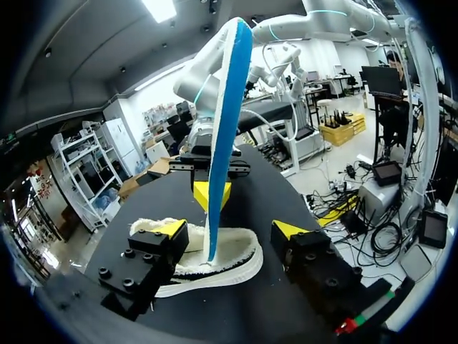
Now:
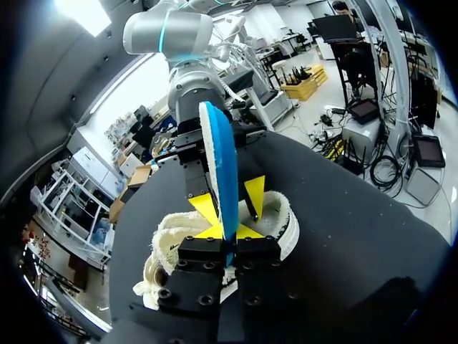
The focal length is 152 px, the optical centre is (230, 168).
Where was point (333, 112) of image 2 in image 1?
[360, 165]
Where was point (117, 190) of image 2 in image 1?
[136, 170]
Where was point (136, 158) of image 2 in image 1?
[164, 147]
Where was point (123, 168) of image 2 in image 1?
[149, 151]
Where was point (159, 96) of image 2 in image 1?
hidden
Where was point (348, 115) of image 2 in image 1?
[370, 173]
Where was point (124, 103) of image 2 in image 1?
[169, 92]
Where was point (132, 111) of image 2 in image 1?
[174, 102]
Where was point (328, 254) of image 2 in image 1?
[268, 292]
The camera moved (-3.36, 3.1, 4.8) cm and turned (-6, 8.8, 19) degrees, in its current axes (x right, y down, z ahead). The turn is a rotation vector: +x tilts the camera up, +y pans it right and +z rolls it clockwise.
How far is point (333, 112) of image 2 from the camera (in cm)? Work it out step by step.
Same point in image 1: (360, 165)
Lens distortion: too large to triangulate
Estimated depth ≈ 130.9 cm
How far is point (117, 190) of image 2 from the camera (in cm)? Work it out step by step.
Same point in image 1: (136, 170)
Lens distortion: too large to triangulate
Estimated depth ≈ 318.7 cm
